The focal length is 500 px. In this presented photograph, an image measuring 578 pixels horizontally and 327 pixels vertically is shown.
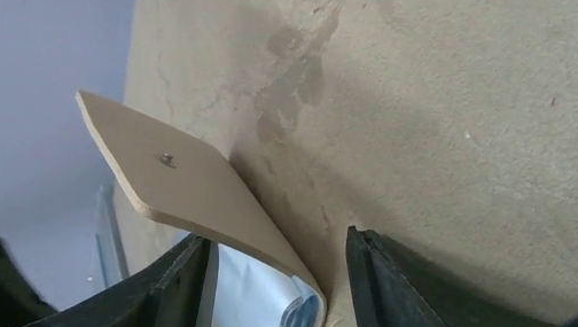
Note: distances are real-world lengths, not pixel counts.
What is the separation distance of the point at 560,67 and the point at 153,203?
4.15 inches

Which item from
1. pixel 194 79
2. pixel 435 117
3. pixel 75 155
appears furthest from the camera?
pixel 75 155

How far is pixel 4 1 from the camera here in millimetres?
427

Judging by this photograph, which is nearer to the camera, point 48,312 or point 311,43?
point 311,43

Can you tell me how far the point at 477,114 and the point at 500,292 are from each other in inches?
1.61

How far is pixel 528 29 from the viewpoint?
104 mm

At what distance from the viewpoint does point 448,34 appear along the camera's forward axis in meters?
0.123

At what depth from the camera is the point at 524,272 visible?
109 mm

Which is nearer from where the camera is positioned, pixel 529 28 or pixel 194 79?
pixel 529 28

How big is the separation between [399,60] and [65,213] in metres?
0.562

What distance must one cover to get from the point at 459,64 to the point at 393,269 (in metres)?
0.053

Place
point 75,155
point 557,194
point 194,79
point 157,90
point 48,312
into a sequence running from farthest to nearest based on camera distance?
point 75,155, point 157,90, point 194,79, point 48,312, point 557,194

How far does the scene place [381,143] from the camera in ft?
0.489

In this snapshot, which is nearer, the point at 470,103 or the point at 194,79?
the point at 470,103

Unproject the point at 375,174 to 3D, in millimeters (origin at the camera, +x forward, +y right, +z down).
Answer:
(152, 26, 3)

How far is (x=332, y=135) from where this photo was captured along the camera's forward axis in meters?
0.172

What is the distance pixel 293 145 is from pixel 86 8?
350mm

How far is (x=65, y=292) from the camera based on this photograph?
2.284 ft

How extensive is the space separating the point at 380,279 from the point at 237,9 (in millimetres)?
171

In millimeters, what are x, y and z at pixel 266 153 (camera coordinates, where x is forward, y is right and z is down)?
(218, -10, -5)

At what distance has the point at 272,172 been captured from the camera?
21.4 cm

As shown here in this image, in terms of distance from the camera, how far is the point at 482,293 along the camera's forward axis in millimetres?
120

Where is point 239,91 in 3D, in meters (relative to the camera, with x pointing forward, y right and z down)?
(0.240, -0.024, -0.035)
